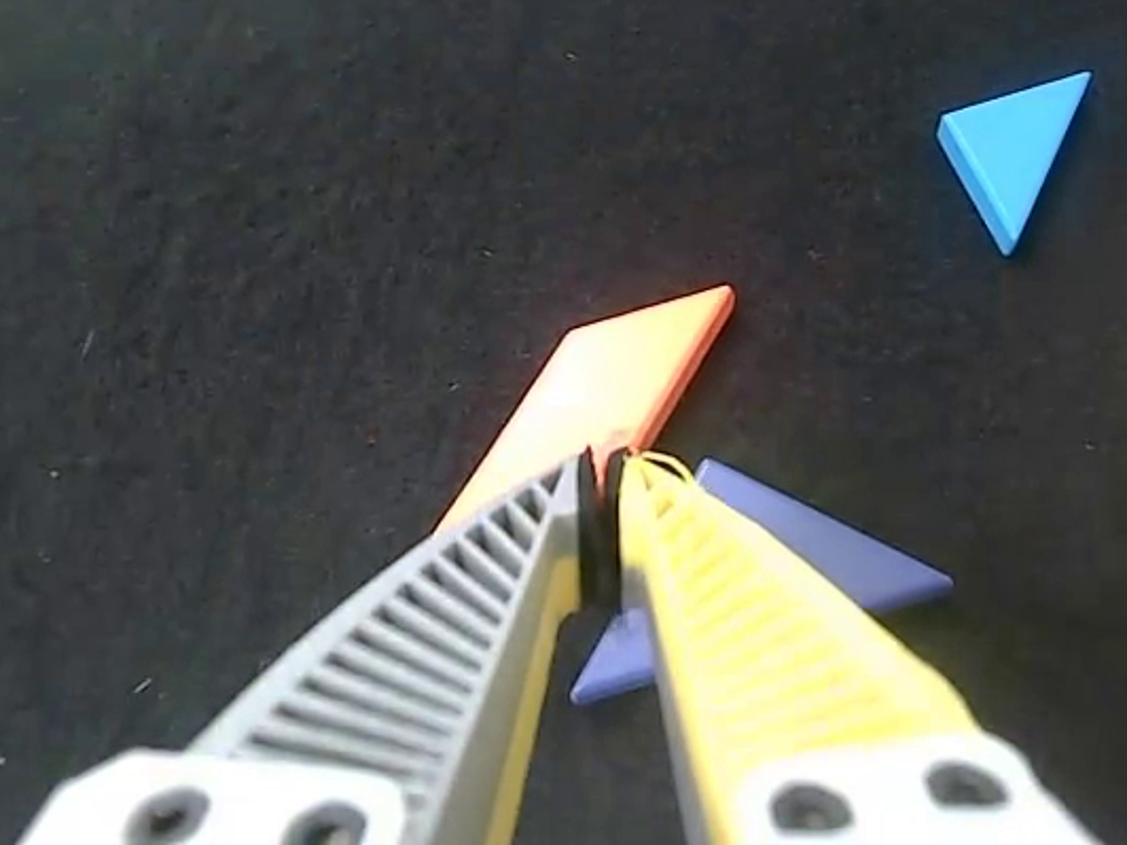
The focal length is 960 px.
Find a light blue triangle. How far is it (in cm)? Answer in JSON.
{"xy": [1013, 151], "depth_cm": 20.2}
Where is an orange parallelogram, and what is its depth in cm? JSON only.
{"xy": [619, 380], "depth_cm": 19.1}
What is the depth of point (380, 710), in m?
0.09
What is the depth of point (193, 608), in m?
0.19
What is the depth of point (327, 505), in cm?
19.6
